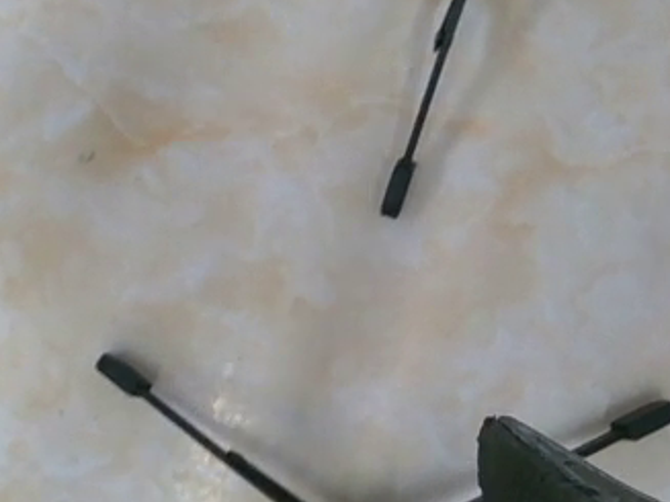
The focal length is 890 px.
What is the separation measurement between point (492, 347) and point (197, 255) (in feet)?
0.40

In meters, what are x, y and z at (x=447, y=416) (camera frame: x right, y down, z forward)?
(0.043, 0.064, 0.343)

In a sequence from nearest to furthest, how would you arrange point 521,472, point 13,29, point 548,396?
point 521,472
point 548,396
point 13,29

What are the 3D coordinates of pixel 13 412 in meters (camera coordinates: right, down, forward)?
(-0.132, 0.066, 0.349)

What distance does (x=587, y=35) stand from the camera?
357mm

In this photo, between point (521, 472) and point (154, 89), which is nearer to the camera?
point (521, 472)

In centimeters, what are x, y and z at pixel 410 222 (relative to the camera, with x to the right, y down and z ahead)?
(2.9, -1.1, 35.2)

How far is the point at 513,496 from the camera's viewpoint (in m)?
0.13

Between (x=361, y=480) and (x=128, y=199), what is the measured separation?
0.478ft

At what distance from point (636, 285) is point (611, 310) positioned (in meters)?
0.01

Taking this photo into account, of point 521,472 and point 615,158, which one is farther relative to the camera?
point 615,158

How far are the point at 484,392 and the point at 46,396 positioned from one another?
0.573 feet

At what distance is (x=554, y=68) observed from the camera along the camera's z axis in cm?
35.6

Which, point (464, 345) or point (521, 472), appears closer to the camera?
point (521, 472)

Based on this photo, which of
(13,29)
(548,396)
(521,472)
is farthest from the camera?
(13,29)

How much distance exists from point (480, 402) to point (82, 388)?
0.16m

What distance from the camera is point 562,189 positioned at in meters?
0.35

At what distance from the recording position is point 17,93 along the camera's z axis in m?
0.36

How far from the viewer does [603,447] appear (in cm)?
33.8

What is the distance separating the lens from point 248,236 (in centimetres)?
35.3

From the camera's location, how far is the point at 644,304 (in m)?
0.34

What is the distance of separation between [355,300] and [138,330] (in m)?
0.09

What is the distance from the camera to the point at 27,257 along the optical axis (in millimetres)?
356
